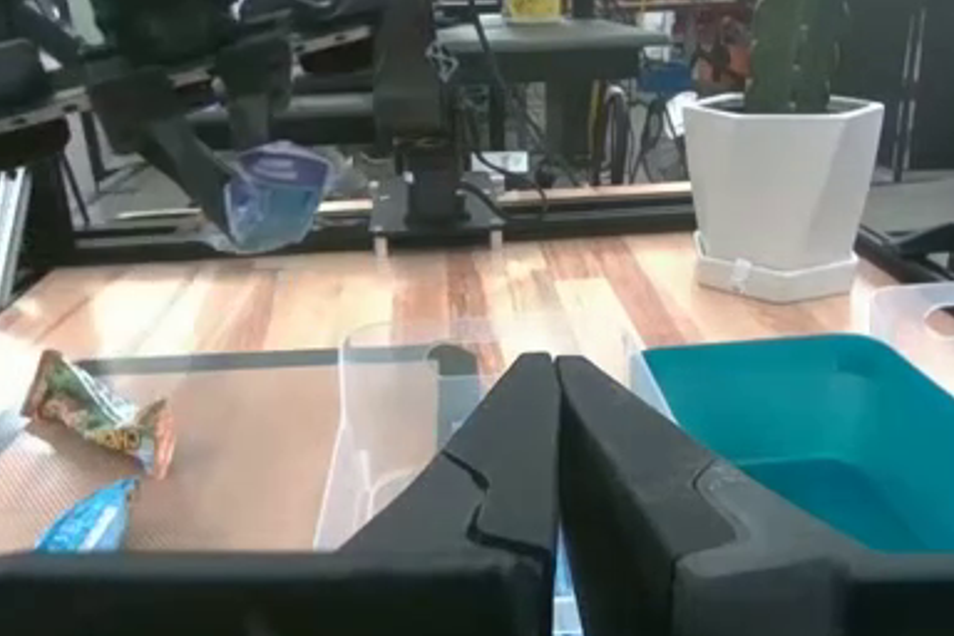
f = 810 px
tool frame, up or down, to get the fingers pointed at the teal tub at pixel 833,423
Go down.
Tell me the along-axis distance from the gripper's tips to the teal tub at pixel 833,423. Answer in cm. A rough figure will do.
Estimated 25cm.
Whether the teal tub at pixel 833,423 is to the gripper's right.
yep
